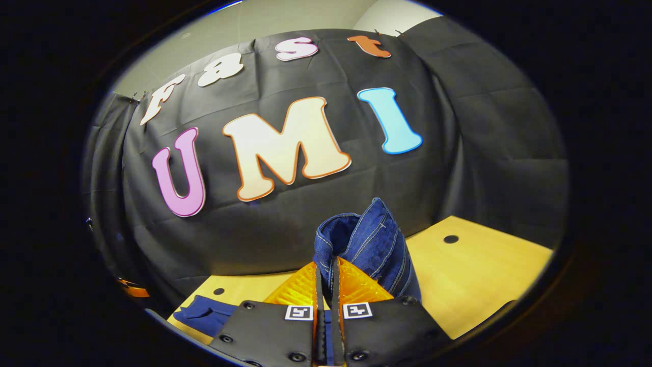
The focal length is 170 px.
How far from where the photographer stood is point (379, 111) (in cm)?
55.2

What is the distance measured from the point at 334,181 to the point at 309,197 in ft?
0.319

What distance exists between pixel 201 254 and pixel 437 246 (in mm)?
901

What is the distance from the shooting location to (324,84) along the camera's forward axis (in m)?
0.538

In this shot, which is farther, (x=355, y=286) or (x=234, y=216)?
(x=234, y=216)

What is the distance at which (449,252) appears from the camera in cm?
33.3

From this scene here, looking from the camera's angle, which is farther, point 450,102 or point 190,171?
point 450,102

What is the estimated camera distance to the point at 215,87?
467mm

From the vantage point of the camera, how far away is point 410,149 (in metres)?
0.557

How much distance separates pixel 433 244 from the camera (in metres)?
0.411

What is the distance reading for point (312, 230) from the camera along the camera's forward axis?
53.2 cm

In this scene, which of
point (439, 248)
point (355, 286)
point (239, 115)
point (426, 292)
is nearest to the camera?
point (355, 286)

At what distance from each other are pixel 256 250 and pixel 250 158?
0.375 meters

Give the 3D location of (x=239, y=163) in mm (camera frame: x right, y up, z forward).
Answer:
(-294, 92, 488)

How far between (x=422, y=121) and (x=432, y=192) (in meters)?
0.354

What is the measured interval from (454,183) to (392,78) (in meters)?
0.646

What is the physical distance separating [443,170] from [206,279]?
4.072 feet

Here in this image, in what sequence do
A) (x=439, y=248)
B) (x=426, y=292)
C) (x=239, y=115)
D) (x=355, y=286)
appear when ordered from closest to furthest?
(x=355, y=286) < (x=426, y=292) < (x=439, y=248) < (x=239, y=115)

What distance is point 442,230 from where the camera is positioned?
460mm

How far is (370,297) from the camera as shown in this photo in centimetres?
6.3

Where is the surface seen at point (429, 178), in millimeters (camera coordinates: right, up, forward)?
(419, 41, 570)

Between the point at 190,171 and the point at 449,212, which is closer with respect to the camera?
the point at 190,171

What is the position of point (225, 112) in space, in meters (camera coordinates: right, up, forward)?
(-0.393, 0.329, 0.481)
